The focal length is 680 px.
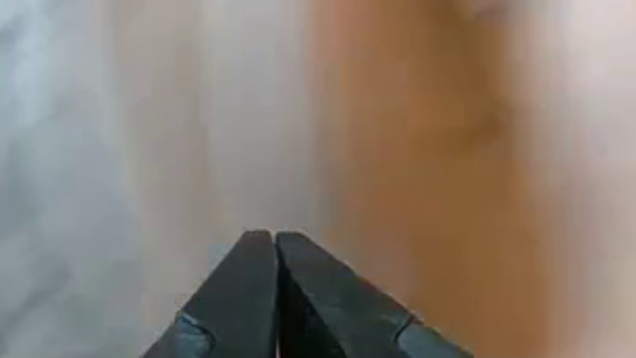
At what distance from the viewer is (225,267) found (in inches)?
3.53

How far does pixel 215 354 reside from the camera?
0.065m

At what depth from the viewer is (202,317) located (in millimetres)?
73

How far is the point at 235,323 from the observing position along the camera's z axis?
73mm

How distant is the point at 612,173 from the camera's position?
0.297m

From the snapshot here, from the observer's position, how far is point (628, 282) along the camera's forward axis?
279 mm

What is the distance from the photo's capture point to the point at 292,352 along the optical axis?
9.0cm

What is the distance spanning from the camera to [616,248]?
28.4 centimetres

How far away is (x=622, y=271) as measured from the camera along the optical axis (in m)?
0.280
